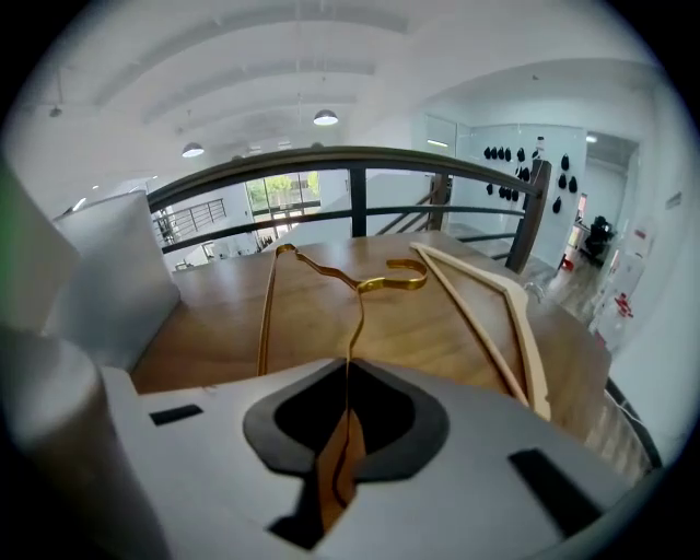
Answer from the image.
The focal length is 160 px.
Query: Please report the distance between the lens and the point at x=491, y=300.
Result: Around 8.8in.
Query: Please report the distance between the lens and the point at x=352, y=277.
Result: Around 12.2in.
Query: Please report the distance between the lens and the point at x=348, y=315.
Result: Around 9.0in.
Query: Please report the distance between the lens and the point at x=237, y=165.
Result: Around 16.3in.
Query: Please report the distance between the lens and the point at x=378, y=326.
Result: Around 8.1in.
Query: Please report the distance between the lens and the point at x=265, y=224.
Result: Around 21.9in.
